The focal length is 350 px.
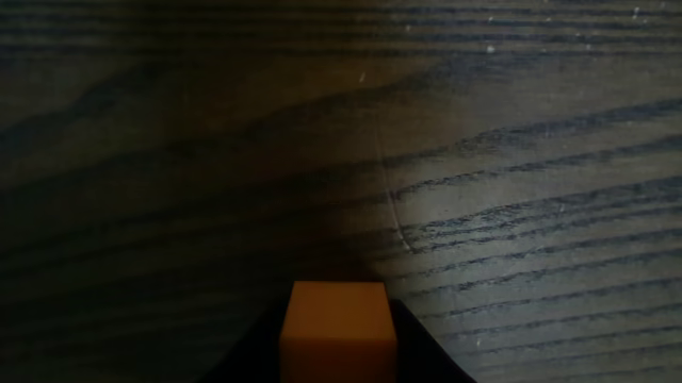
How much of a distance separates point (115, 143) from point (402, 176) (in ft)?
0.250

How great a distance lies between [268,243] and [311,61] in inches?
1.96

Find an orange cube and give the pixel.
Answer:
[338, 318]

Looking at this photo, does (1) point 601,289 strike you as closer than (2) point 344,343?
No

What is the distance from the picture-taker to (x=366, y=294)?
9.2cm

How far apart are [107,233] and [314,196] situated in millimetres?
59

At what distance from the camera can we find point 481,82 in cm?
8.9

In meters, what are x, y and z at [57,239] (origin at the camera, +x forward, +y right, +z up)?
(0.095, -0.077, -0.013)

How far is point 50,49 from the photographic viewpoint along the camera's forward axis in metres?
0.085

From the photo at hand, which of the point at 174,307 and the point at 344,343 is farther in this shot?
the point at 174,307

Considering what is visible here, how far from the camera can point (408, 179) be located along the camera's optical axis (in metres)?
0.094

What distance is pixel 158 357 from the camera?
10.3 centimetres

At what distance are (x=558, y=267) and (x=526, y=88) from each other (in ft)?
0.172

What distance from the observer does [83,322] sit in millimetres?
101

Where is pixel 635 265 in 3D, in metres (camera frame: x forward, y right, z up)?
(0.100, 0.089, -0.021)

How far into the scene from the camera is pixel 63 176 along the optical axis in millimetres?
91

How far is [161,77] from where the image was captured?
3.41 inches
